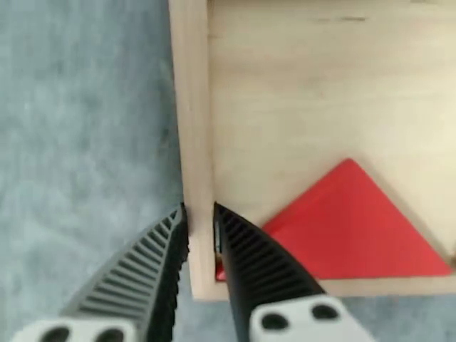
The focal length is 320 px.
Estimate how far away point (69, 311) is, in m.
0.079
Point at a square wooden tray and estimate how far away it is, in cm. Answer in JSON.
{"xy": [292, 87], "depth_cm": 12.4}
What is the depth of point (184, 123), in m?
0.111
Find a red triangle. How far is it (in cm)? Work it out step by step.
Position in the image: (343, 229)
Opposite edges: (324, 278), (399, 211)
Size in the image = √((399 − 324)² + (278 − 211)²) = 101 px
True size ≈ 4.4 cm
Depth = focal length × true size ÷ size in the image = 320 × 4.4 ÷ 101 = 13.9 cm
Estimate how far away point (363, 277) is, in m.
0.149
